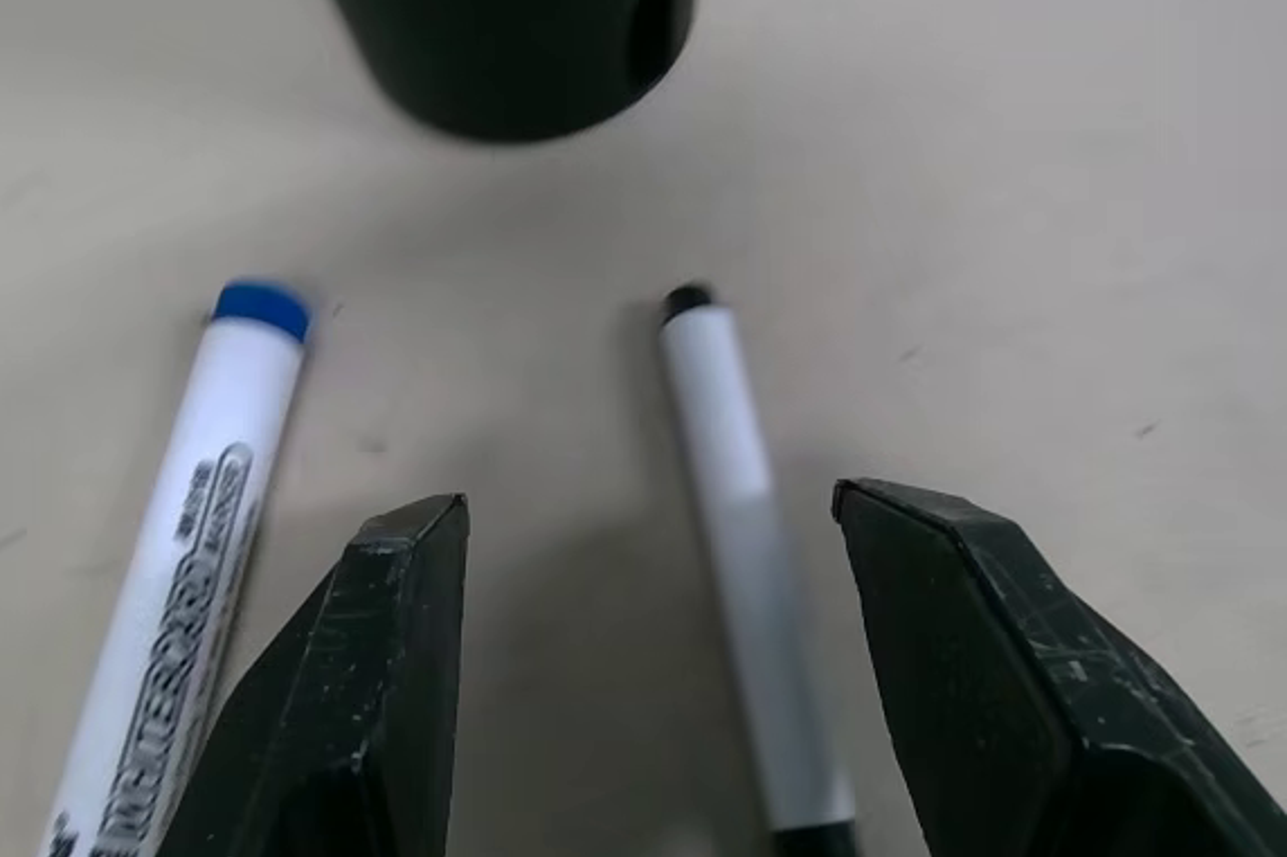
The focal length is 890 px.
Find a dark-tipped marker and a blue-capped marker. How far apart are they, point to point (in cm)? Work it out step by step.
Dark-tipped marker: pixel (748, 554), depth ≈ 11.7 cm
Blue-capped marker: pixel (165, 590), depth ≈ 11.9 cm
Difference in the image plane ≈ 7.9 cm
Depth difference = 11.9 - 11.7 = 0.2 cm
Total distance = √(difference in the image plane² + depth difference²) = √(7.9² + 0.2²) = 7.9 cm
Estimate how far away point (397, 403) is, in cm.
13.6
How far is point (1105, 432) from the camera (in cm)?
12.4
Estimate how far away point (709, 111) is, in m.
0.153
